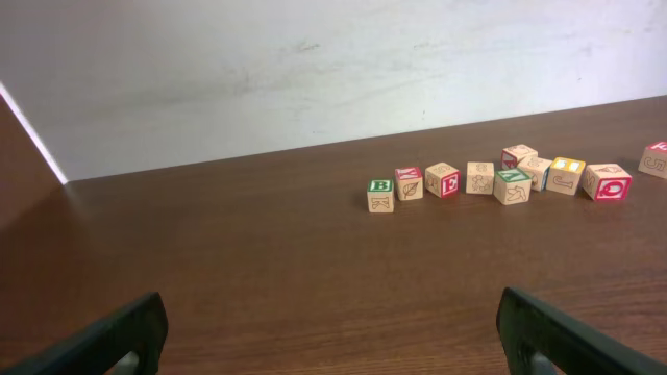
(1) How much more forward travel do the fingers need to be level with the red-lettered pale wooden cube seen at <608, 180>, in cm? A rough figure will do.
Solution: 26
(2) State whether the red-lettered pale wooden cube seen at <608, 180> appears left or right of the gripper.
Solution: right
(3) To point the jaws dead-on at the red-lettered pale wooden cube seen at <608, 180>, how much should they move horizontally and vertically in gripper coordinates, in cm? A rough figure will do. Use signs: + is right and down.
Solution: (29, 8)
